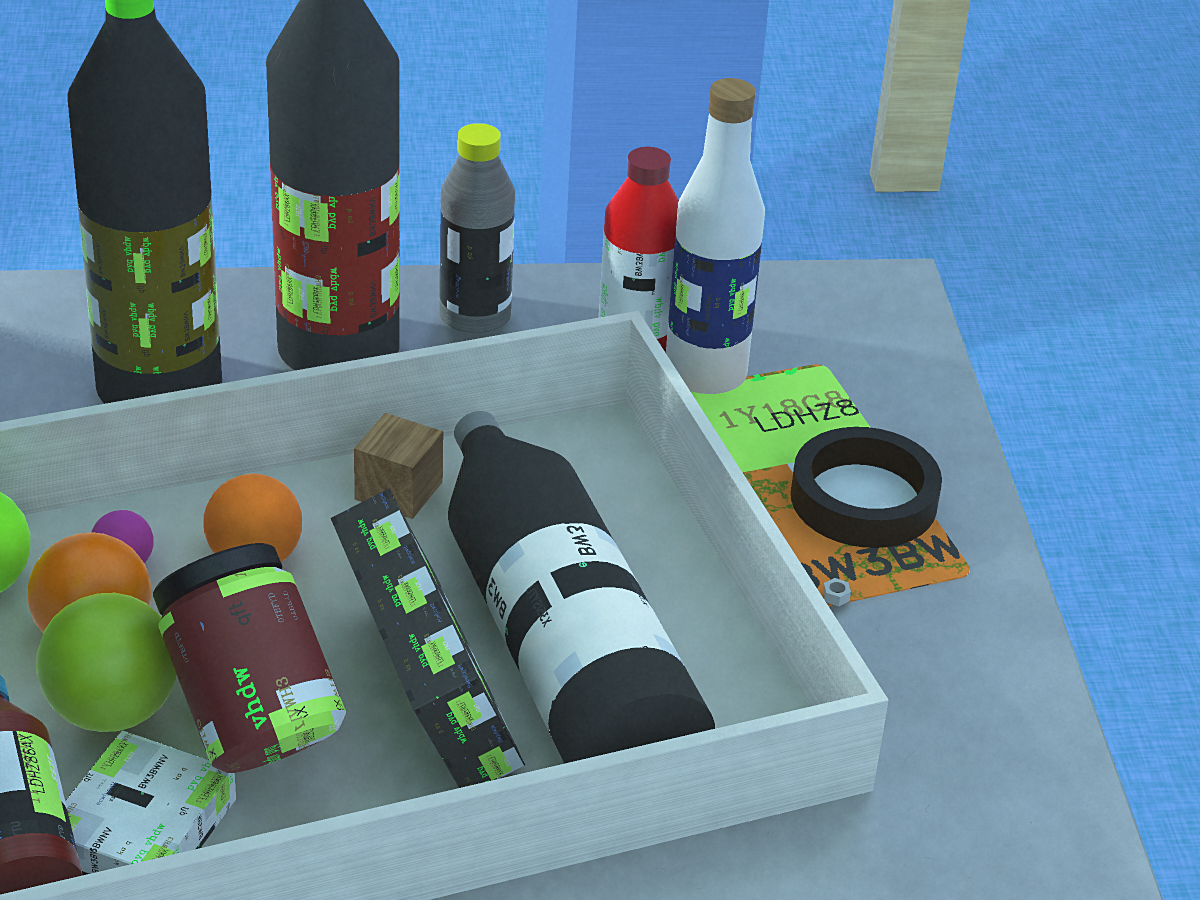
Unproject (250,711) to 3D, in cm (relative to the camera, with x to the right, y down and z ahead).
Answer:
(-19.1, 14.3, 133.2)

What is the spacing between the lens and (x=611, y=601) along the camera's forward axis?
4.686 ft

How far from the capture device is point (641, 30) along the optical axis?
272.2 cm

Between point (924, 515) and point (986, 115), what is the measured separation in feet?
7.224

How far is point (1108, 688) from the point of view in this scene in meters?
2.740

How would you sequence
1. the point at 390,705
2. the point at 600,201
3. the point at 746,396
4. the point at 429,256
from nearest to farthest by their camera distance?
the point at 390,705, the point at 746,396, the point at 600,201, the point at 429,256

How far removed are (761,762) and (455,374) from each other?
1.299ft

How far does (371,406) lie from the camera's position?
164.3 centimetres

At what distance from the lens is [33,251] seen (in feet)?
10.842

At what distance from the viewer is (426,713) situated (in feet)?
4.480

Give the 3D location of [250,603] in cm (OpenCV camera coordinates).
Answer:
(-19.3, 8.5, 134.9)

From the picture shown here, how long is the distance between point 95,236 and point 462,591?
1.109 ft

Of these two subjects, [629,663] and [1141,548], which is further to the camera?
[1141,548]

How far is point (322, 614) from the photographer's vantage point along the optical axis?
1535 mm

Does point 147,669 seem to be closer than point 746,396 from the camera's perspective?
Yes

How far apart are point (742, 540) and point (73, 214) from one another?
80.35 inches

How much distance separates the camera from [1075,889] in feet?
4.565

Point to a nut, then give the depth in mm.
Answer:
(836,587), 1577 mm
